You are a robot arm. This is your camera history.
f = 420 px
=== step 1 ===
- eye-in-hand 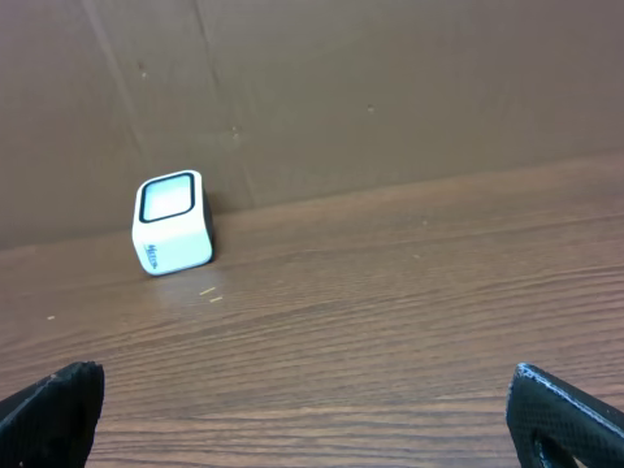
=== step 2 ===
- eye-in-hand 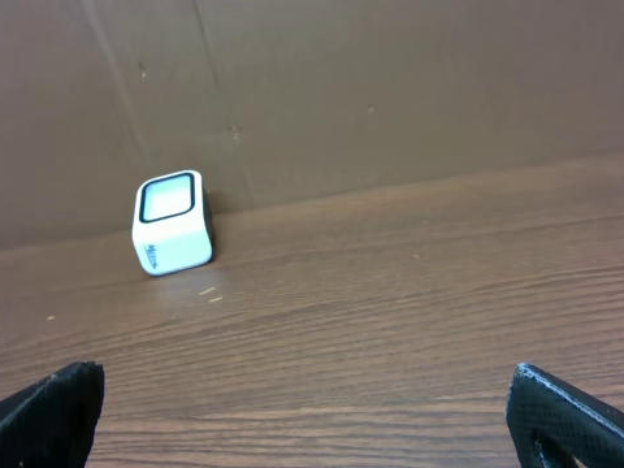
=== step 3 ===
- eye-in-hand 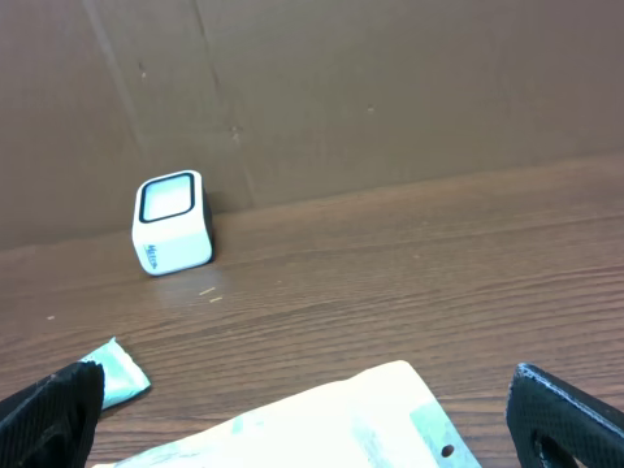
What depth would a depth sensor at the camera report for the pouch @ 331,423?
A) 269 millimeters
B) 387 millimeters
A
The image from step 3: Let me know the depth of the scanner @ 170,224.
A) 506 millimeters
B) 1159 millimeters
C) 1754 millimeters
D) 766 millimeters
A
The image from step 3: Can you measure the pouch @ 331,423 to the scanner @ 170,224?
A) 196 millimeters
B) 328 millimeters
B
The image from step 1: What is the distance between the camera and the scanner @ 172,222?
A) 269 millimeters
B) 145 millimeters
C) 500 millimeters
C
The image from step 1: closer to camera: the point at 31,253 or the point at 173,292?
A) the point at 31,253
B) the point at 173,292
B
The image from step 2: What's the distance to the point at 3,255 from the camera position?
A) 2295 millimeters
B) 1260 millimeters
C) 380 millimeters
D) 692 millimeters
D
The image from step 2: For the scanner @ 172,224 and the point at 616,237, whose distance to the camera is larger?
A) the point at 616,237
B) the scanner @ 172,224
B
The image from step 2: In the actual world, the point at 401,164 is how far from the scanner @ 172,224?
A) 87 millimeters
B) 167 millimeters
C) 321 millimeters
C
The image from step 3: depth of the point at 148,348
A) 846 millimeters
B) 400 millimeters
B
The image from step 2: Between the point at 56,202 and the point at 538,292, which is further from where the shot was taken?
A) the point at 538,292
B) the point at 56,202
B
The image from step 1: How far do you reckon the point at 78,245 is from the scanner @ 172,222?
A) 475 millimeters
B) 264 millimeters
B
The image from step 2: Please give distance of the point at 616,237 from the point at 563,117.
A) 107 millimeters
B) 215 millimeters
B
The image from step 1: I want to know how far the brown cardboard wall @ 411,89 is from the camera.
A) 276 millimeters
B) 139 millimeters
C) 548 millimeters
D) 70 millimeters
C
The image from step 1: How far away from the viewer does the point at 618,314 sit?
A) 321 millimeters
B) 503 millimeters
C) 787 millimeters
A
